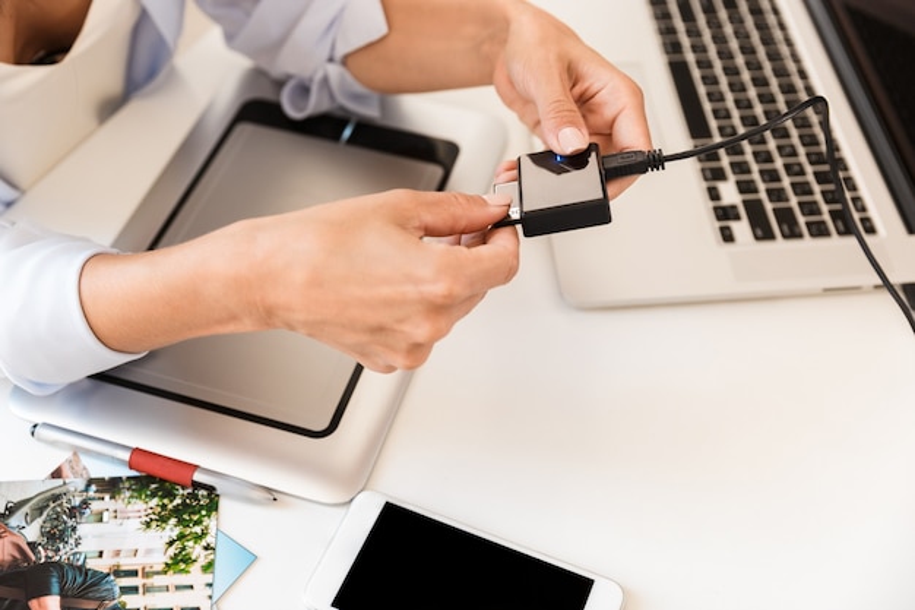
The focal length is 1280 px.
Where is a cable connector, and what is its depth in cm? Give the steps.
Pixel: (632, 163)
Endpoints: (604, 167), (662, 158)
Apparent size = √((662 - 604)² + (167 - 158)²) = 59 px
Physical size ≈ 4.0 cm
Depth = focal length × physical size / apparent size = 1280 × 4.0 / 59 = 86.8 cm
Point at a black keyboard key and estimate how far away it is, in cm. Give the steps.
Pixel: (690, 100)
Endpoints: (676, 60), (703, 139)
Apparent size = √((703 - 676)² + (139 - 60)²) = 83 px
Physical size ≈ 7.2 cm
Depth = focal length × physical size / apparent size = 1280 × 7.2 / 83 = 111.0 cm
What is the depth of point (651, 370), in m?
0.956
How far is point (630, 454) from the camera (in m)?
0.915
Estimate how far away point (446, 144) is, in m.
1.068
